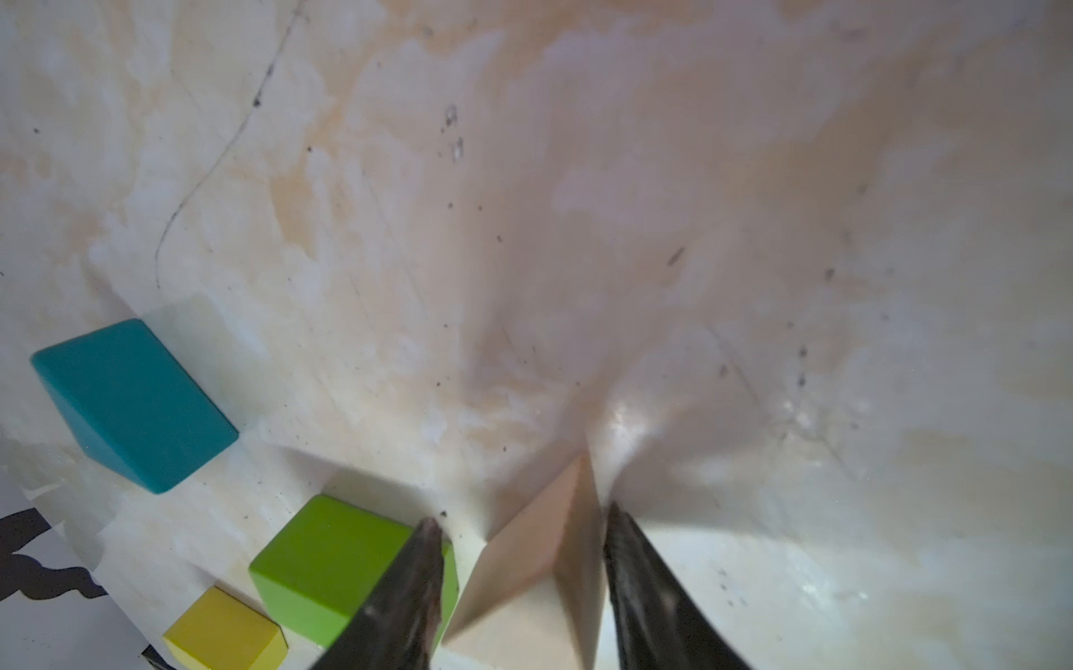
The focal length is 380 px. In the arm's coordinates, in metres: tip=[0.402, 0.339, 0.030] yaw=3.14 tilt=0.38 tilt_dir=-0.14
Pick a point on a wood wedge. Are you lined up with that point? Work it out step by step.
Wood wedge: pixel (540, 571)
Spot straight below the gripper: (527, 538)
Gap right in the picture ≈ 0.007 m
Gap up in the picture ≈ 0.009 m, ignoring height (the point only appears below the landing spot because of the viewpoint)
Picture right, in the arm's axes = (cos(yaw), sin(yaw)) = (cos(3.14), sin(3.14)) = (-1.000, 0.002)
Picture up, in the arm's axes = (-sin(yaw), cos(yaw)) = (-0.002, -1.000)
Move = gap right × picture right + gap up × picture up = 0.007 × (-1.000, 0.002) + 0.009 × (-0.002, -1.000) = (-0.007, -0.009) m
New position = tip + move = (0.402, 0.339) + (-0.007, -0.009) = (0.395, 0.330) m
Distance to move = √((-0.007)² + (-0.009)²) = 0.011 m
Lined up (within 0.02 m)? 0.011 < 0.02, so yes
